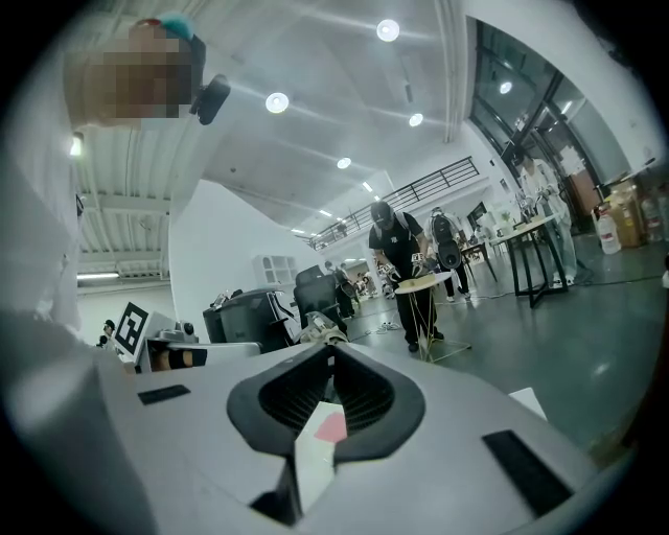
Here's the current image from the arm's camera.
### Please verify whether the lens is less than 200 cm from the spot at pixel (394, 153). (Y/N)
N

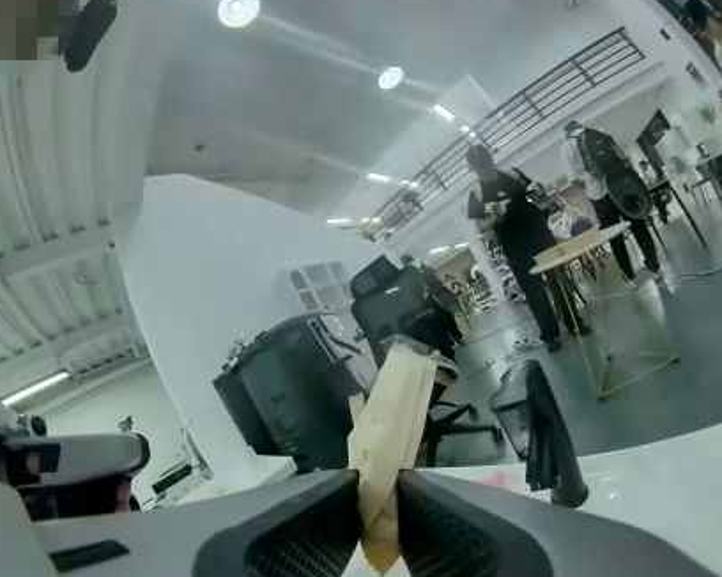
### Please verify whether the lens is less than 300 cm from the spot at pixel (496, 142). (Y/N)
N

